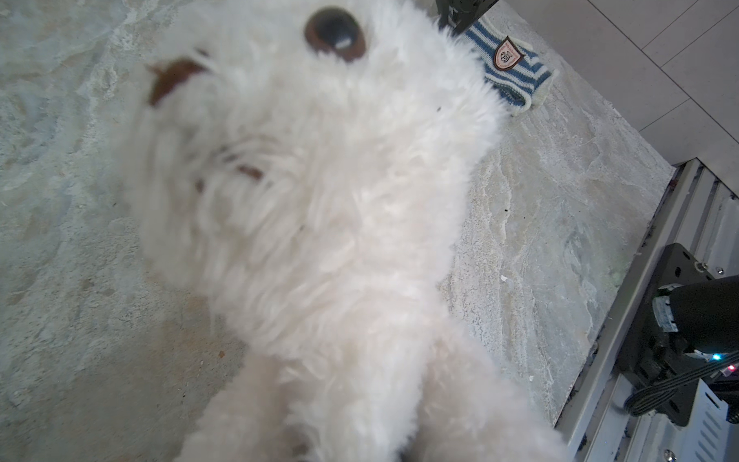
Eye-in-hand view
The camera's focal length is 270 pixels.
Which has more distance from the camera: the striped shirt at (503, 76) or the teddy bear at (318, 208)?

The striped shirt.

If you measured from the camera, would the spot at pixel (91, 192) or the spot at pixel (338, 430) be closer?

The spot at pixel (338, 430).

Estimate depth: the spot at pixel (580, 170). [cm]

37.5 centimeters.

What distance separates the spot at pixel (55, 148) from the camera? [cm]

19.2 centimeters.

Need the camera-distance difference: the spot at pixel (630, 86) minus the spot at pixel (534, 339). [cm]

23.4 centimeters.

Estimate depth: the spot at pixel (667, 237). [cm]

36.8 centimeters.

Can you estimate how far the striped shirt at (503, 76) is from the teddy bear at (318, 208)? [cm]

41.6 centimeters.

